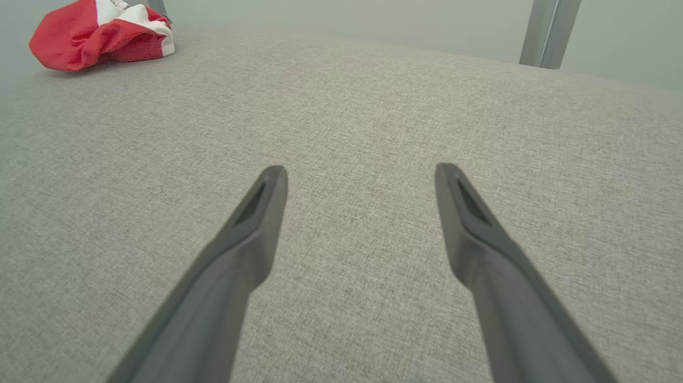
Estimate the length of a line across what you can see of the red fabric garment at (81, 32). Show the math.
Real size: about 15.3 cm
Edges: (30, 40), (167, 19)
Size in pixels = sqrt((167 - 30)^2 + (40 - 19)^2) = 139 px
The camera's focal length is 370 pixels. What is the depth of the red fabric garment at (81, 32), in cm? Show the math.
Distance = focal length * real size / size in pixels = 370 * 15.3 / 139 = 40.7 cm
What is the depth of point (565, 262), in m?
0.195
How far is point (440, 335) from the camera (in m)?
0.172
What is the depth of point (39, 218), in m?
0.249
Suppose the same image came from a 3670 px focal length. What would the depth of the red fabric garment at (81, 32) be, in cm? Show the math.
Distance = focal length * real size / size in pixels = 3670 * 15.3 / 139 = 404.0 cm
